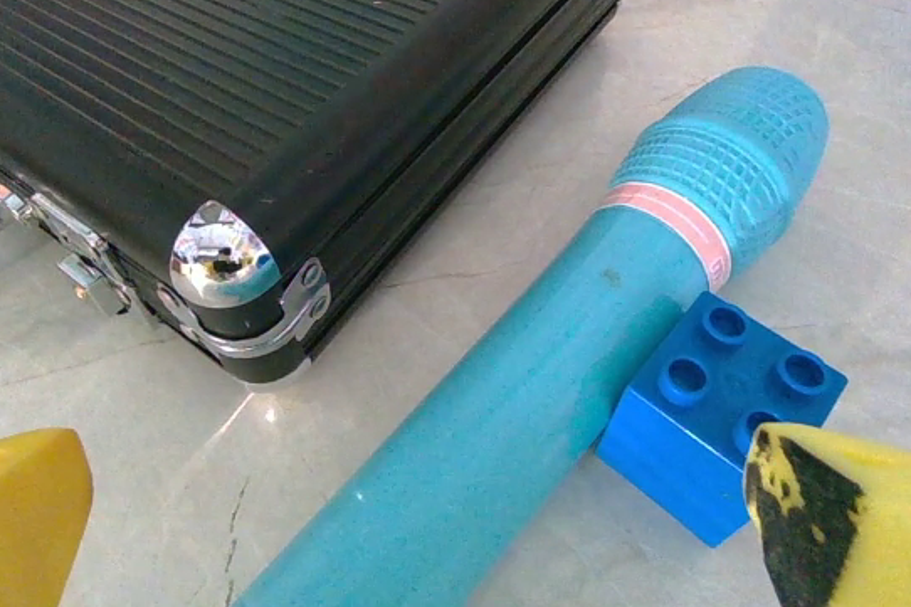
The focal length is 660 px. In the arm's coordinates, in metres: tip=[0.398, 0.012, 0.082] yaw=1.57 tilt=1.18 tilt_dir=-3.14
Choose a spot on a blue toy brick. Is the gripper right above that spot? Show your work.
Blue toy brick: at (726, 404)
Spot straight below the gripper: (422, 544)
Error right in the image ≈ 0.060 m
Error up in the image ≈ 0.021 m
Image right, in the arm's axes = (cos(yaw), sin(yaw)) = (cos(1.57), sin(1.57)) = (0.001, 1.000)
Image up, in the arm's axes = (-sin(yaw), cos(yaw)) = (-1.000, 0.001)
Move = error right · image right + error up · image up = 0.060 · (0.001, 1.000) + 0.021 · (-1.000, 0.001) = (-0.021, 0.060) m
Target = tip + move = (0.398, 0.012) + (-0.021, 0.060) = (0.377, 0.072) m
Length of the move = √((-0.021)² + 0.060²) = 0.064 m
Lined up (within 0.02 m)? 0.064 ≥ 0.02, so no
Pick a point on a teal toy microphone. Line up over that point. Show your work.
Teal toy microphone: at (582, 327)
Spot straight below the gripper: (422, 544)
Error right in the image ≈ 0.036 m
Error up in the image ≈ 0.041 m
Image right, in the arm's axes = (cos(yaw), sin(yaw)) = (cos(1.57), sin(1.57)) = (0.001, 1.000)
Image up, in the arm's axes = (-sin(yaw), cos(yaw)) = (-1.000, 0.001)
Move = error right · image right + error up · image up = 0.036 · (0.001, 1.000) + 0.041 · (-1.000, 0.001) = (-0.041, 0.036) m
Target = tip + move = (0.398, 0.012) + (-0.041, 0.036) = (0.357, 0.048) m
Length of the move = √((-0.041)² + 0.036²) = 0.055 m
Lined up already (within 0.02 m)? 0.055 ≥ 0.02, so no
